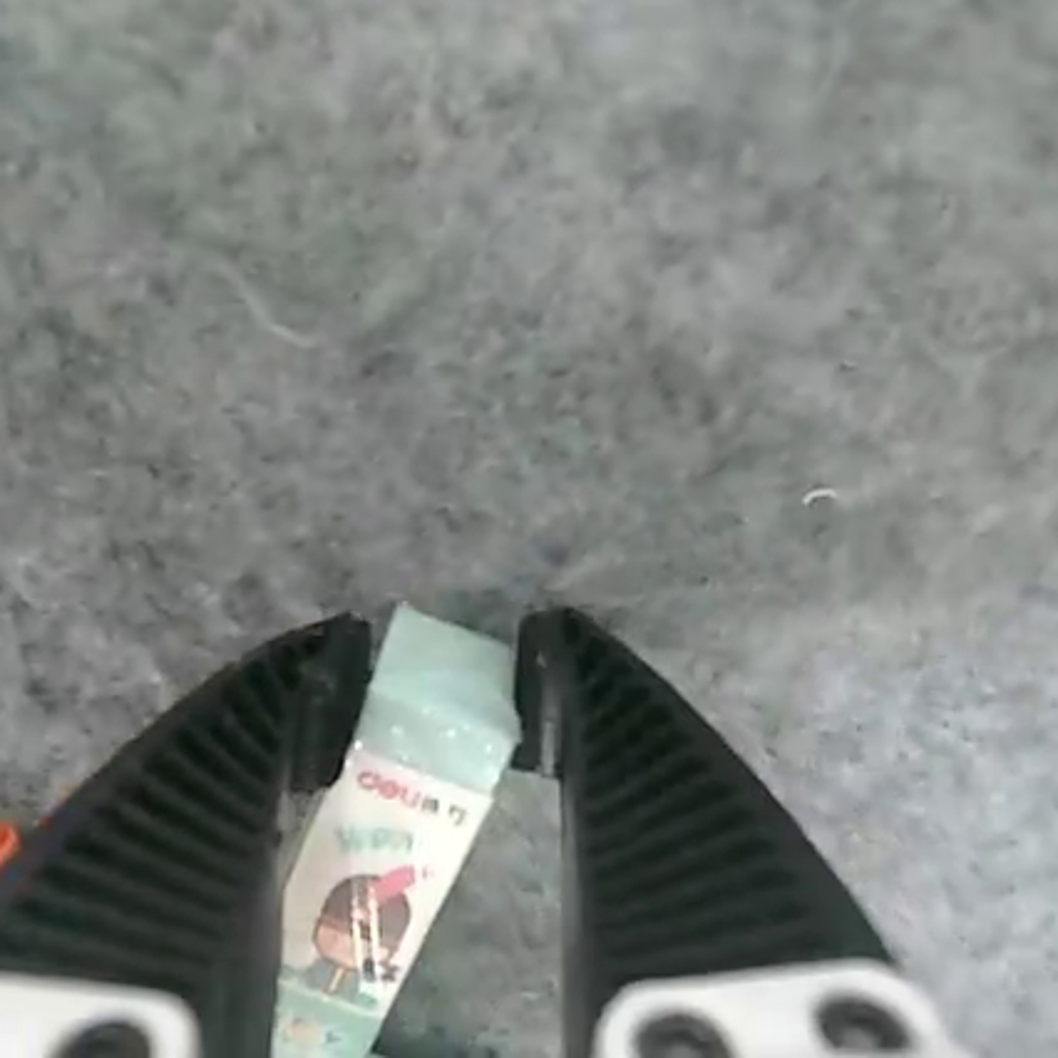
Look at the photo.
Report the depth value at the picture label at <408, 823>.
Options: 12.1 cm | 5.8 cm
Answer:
12.1 cm
